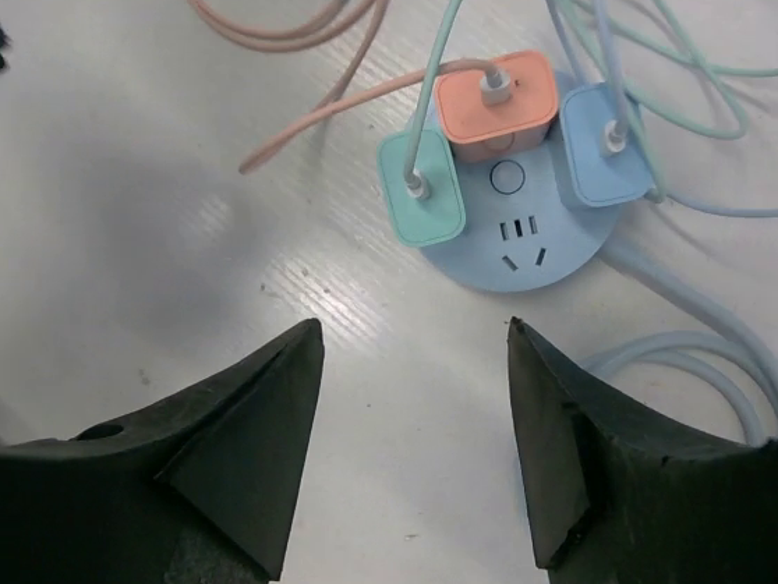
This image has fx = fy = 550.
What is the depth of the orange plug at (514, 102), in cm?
18.3
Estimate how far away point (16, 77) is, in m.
0.283
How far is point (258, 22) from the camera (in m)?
0.267
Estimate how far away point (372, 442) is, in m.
0.275
